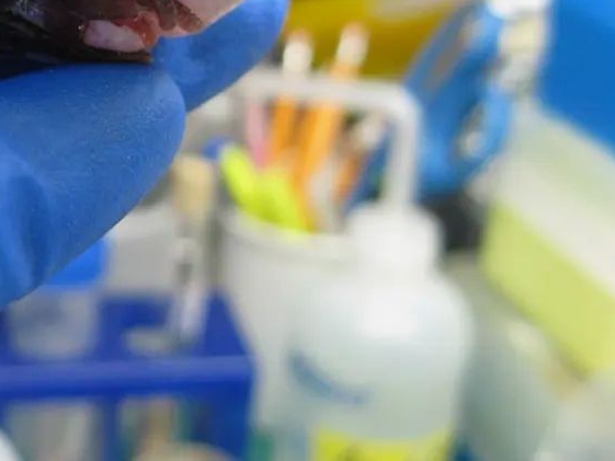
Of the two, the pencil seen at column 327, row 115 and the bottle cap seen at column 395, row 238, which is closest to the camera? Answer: bottle cap
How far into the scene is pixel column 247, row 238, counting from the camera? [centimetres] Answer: 56.5
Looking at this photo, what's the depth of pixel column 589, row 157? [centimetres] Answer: 55.0
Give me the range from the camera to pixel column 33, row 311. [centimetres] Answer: 54.0
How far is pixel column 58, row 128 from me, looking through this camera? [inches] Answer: 15.2
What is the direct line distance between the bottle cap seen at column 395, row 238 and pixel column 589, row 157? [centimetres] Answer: 8.6
